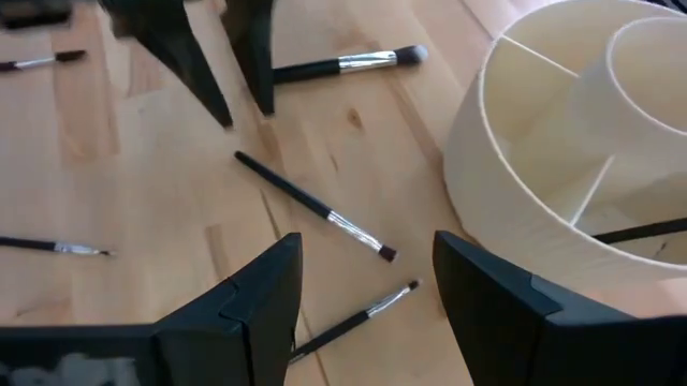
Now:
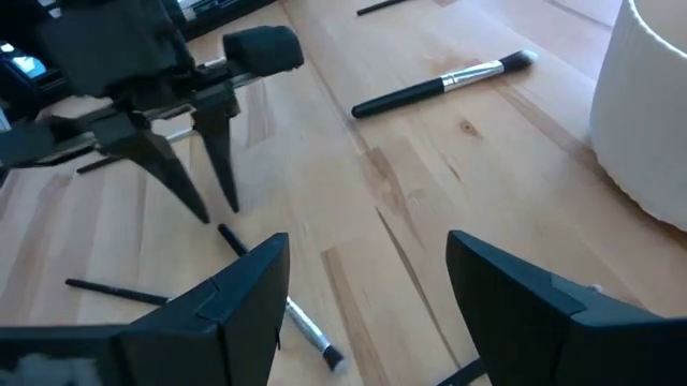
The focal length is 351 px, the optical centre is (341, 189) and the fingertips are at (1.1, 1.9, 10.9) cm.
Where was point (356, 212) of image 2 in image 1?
[241, 191]
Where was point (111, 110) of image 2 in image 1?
out of view
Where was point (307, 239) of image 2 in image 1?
[191, 214]
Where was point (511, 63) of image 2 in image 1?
[404, 57]
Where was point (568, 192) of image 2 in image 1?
[418, 197]
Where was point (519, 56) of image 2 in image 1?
[411, 51]
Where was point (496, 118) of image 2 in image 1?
[380, 112]
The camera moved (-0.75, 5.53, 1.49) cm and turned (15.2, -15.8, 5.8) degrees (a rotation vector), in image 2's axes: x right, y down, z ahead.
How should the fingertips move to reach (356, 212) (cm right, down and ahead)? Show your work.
In image 1: (241, 191)
Lens distortion: small
With the camera's turn undone = (241, 191) rotated by (-15.2, 15.8, -5.8) degrees = (344, 290)
Parallax in y = 290 - 212 = 78 px
Pixels from centre = 290 - 189 = 101 px
Depth = (focal length · move down - pixels from centre · move ahead) / parallax = (351 · 5.53 - 101 · 1.49) / 78 = (1941.03 - 150.49) / 78 = 1790.54 / 78 = 23.0 cm
Right of the camera = (x - centre x) · depth / focal length = (356 - 341) · 23.0 / 351 = 1.0 cm
Down from the camera = (y - centre y) · depth / focal length = (212 - 189) · 23.0 / 351 = 1.5 cm
Offset = (right, down, depth) - fingertips = (1.0, 1.5, 23.0) - (1.1, 1.9, 10.9) = (-0.1, -0.4, 12.1) cm
Between the fingers? no
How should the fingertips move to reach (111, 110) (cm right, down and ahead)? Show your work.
In image 1: out of view, so can't triangulate
Depth ≈ 20.8 cm
Right of the camera ≈ -13.9 cm
Down from the camera ≈ -4.7 cm
Offset = (right, down, depth) - fingertips = (-13.9, -4.7, 20.8) - (1.1, 1.9, 10.9) = (-15.0, -6.6, 9.9) cm
Between the fingers? no
